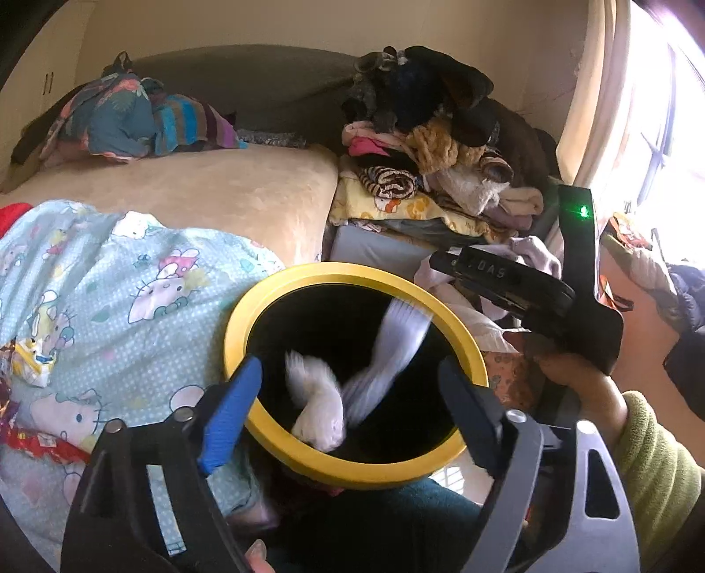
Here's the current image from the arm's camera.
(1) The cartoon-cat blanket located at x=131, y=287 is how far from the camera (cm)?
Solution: 23.2 cm
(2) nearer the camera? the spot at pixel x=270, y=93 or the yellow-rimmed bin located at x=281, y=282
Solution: the yellow-rimmed bin located at x=281, y=282
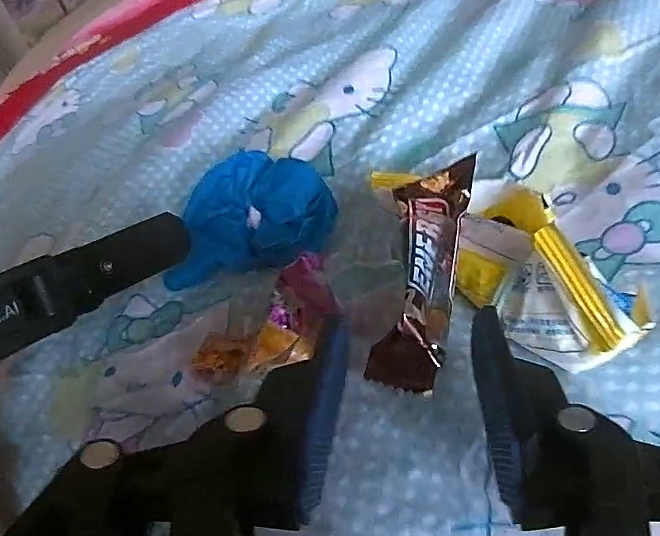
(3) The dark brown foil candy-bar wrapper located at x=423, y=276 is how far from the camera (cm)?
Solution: 14.1 cm
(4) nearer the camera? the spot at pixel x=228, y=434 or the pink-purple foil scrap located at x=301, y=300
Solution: the spot at pixel x=228, y=434
